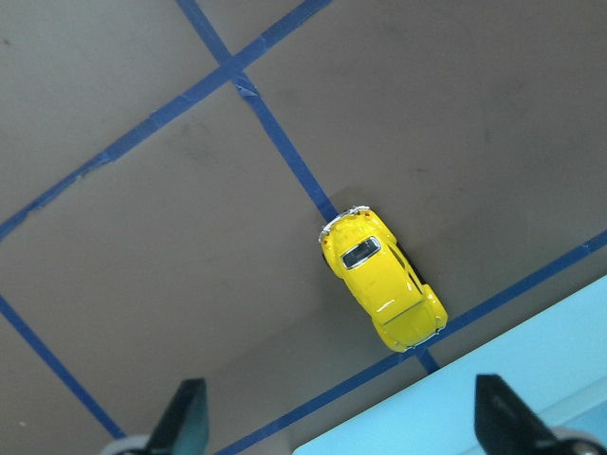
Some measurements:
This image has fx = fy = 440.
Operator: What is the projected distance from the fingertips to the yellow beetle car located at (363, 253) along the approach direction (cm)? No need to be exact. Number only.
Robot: 12
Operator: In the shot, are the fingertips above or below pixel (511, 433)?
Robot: above
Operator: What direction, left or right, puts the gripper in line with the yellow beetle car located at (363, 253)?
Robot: right
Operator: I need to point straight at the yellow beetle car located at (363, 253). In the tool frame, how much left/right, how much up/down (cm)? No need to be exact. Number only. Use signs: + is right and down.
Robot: [2, -3]
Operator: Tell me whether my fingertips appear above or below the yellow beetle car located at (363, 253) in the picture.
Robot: below
